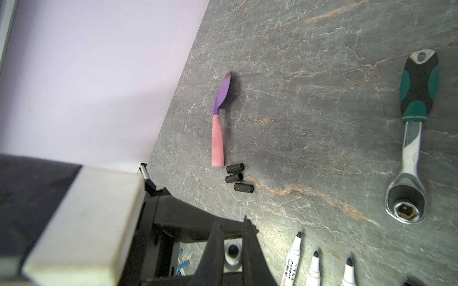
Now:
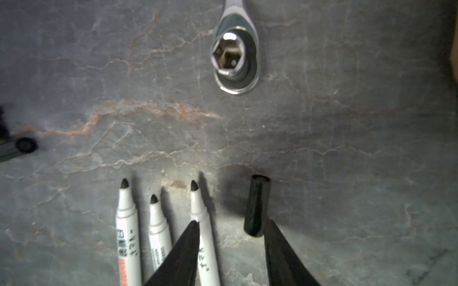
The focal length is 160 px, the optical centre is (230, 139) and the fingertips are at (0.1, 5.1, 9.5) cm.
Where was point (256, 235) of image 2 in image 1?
out of view
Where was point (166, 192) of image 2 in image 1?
[323, 253]
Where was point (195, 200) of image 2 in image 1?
[350, 273]
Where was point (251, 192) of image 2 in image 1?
out of view
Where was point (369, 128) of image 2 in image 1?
out of view
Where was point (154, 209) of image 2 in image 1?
[316, 261]
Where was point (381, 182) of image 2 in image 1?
out of view
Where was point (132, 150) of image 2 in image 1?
[306, 216]
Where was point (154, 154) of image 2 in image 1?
[321, 226]
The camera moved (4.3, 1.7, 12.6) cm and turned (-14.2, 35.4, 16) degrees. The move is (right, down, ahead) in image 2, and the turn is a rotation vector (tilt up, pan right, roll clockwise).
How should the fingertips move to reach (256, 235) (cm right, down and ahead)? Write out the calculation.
In image 1: out of view, so can't triangulate
Estimated depth ≈ 10.5 cm
Right of the camera ≈ 1.7 cm
Down from the camera ≈ 5.9 cm
From the fingertips = (right, down, depth) - fingertips = (1.7, 5.9, 10.5) - (0.1, 5.1, 9.5) = (1.6, 0.8, 1.0) cm
Is that point where the fingertips would close? maybe
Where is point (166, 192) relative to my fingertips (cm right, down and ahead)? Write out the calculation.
In image 1: (323, 253)
Lens distortion: small
With the camera's turn undone = (323, 253) rotated by (14.2, -35.4, -16) degrees = (228, 179)
Parallax in x = 228 - 166 = 62 px
Pixels from centre = 228 - 230 = -2 px
Depth = (focal length · move right - pixels from centre · move ahead) / parallax = (160 · 4.3 - (-2) · 12.6) / 62 = (688 - (-25.2)) / 62 = 713.2 / 62 = 11.5 cm
Right of the camera ≈ -4.6 cm
Down from the camera ≈ 3.6 cm
From the fingertips = (right, down, depth) - fingertips = (-4.6, 3.6, 11.5) - (0.1, 5.1, 9.5) = (-4.7, -1.5, 2.0) cm
Is that point where the fingertips would close? no
